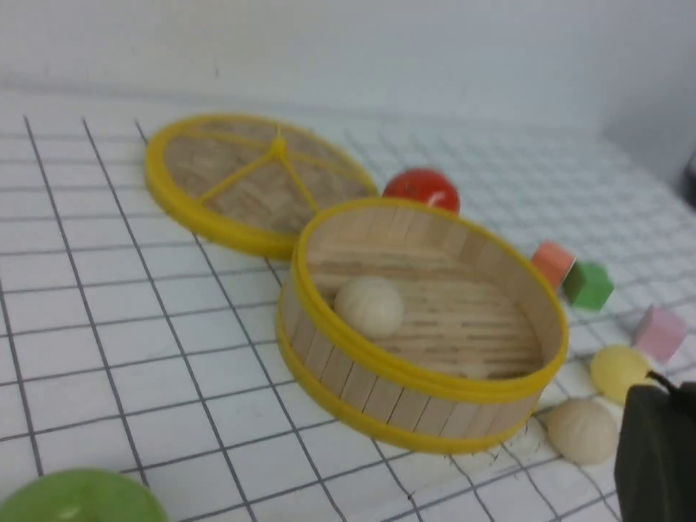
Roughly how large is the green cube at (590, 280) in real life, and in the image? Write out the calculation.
Actual size ≈ 5.1 cm
Edges: (574, 307), (601, 265)
Apparent size = sqrt((601 - 574)^2 + (307 - 265)^2) = 50 px
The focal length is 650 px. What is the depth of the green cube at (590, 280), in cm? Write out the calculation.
Distance = focal length * actual size / apparent size = 650 * 5.1 / 50 = 66.3 cm
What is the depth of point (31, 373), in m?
0.39
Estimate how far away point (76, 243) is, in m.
0.48
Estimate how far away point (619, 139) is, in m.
1.22
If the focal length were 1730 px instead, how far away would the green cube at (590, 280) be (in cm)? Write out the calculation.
Distance = focal length * actual size / apparent size = 1730 * 5.1 / 50 = 176.5 cm
